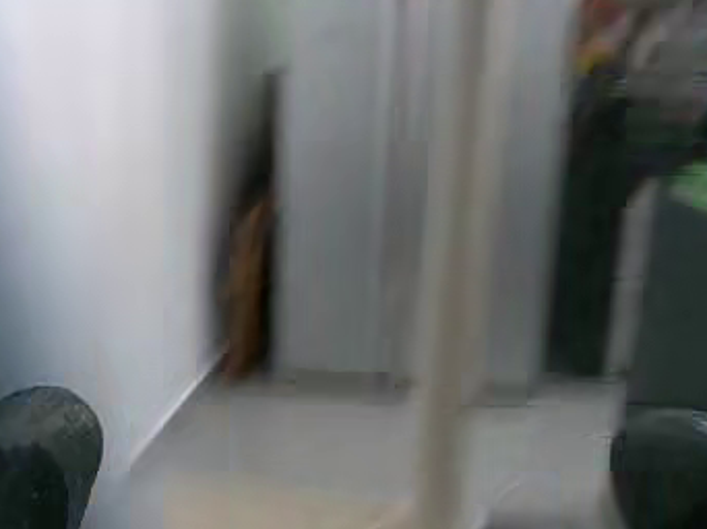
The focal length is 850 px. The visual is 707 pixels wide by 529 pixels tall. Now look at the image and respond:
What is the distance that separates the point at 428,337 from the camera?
0.544m

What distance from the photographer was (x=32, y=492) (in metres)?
0.076

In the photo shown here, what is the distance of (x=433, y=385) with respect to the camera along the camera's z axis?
550 millimetres

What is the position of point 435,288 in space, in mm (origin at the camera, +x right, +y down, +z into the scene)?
(51, 16, 536)

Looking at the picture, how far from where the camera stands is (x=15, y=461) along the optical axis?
0.244 ft

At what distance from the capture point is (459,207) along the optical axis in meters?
0.520

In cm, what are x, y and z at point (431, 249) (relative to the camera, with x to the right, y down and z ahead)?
(4.8, -0.9, 53.3)

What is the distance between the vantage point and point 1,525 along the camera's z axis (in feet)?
0.229

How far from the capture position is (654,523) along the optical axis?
9.2 centimetres

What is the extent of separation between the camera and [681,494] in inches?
3.45

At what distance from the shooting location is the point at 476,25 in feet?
1.621
